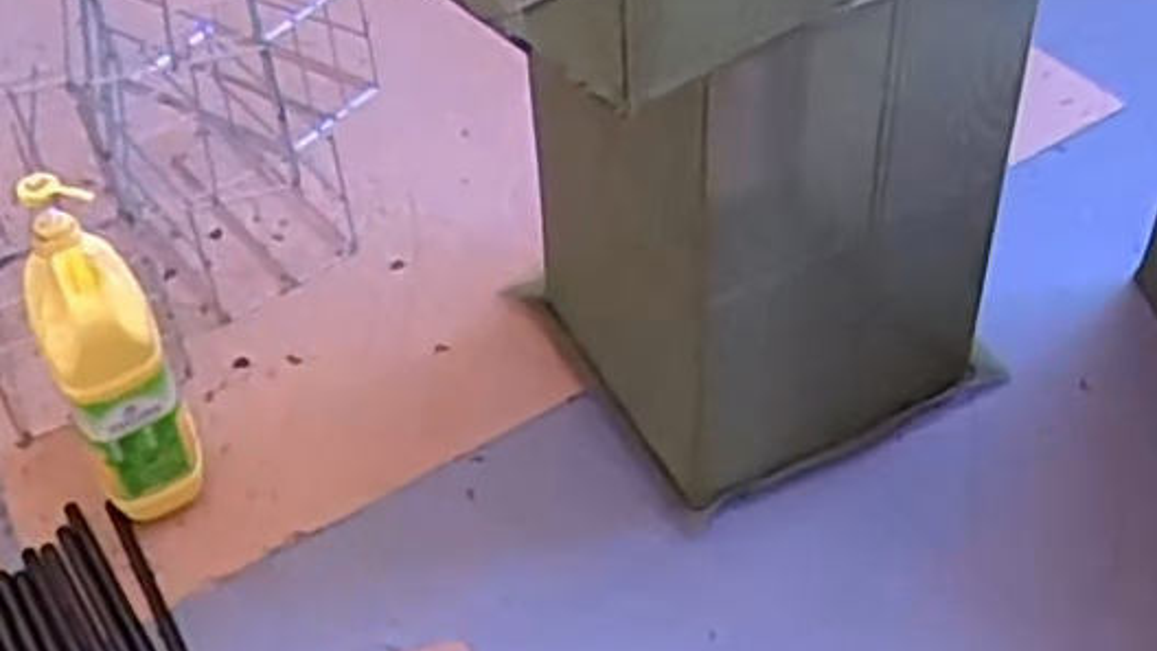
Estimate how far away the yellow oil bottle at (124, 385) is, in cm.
98.0
